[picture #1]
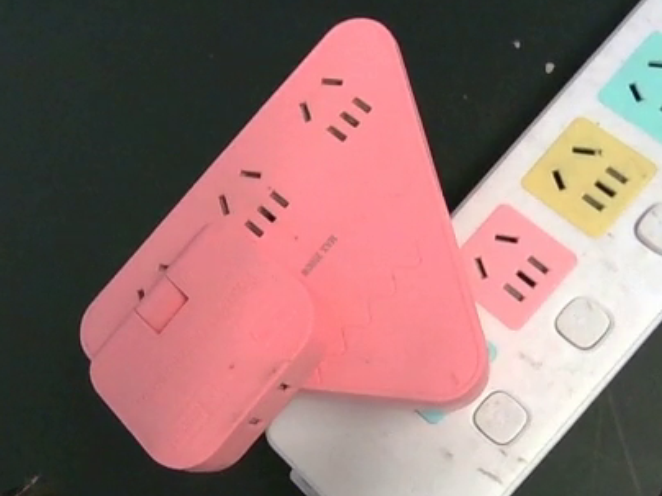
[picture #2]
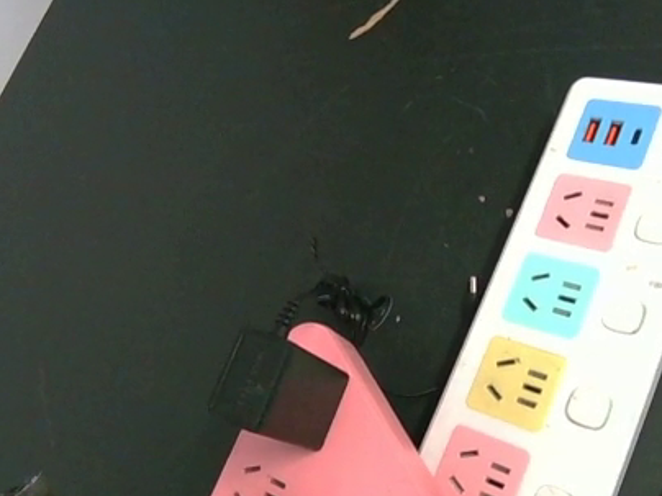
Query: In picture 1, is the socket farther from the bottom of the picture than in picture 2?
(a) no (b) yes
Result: (b) yes
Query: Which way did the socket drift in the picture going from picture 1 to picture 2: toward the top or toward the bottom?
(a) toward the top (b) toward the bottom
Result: (b) toward the bottom
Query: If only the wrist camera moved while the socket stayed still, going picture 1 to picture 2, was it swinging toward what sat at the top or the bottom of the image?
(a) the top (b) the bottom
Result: (a) the top
